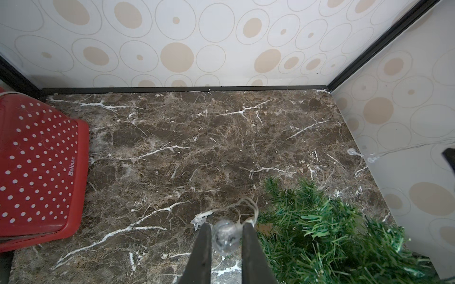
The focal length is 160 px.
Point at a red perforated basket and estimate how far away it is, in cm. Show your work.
Pixel: (43, 139)
Edge pixels: (44, 103), (44, 241)
Span in pixels = 241 − 103 = 138 px
True span ≈ 27.4 cm
Depth = focal length × true span / span in pixels = 160 × 27.4 / 138 = 31.8 cm
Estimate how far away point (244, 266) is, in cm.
6.5
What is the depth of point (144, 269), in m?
0.38
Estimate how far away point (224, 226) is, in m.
0.09
